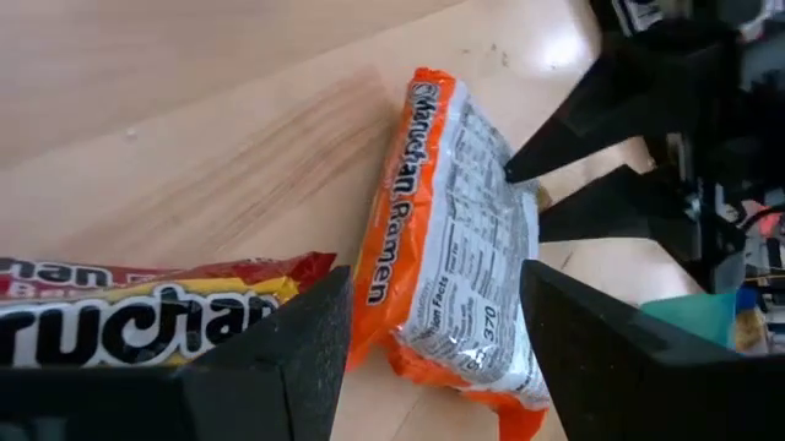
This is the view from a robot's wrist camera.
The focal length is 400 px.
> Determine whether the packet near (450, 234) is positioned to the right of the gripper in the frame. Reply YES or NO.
YES
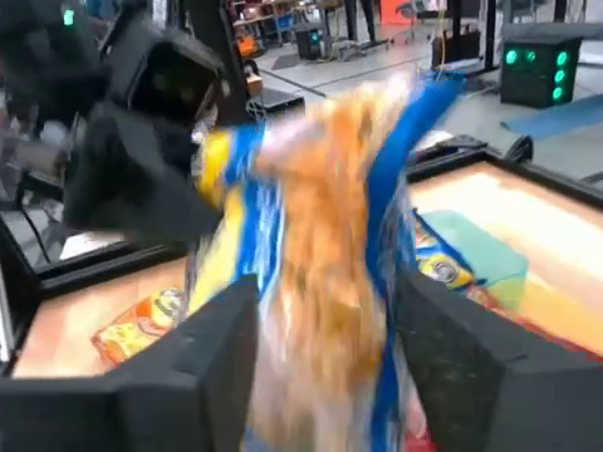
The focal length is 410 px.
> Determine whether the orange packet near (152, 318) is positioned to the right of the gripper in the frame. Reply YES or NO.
NO
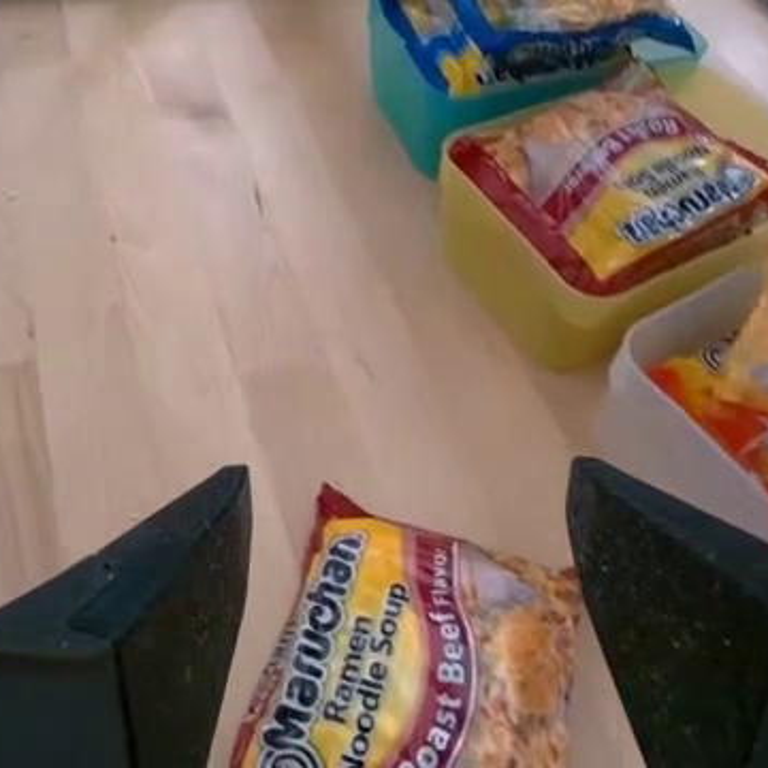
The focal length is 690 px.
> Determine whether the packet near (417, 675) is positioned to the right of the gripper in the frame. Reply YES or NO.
YES
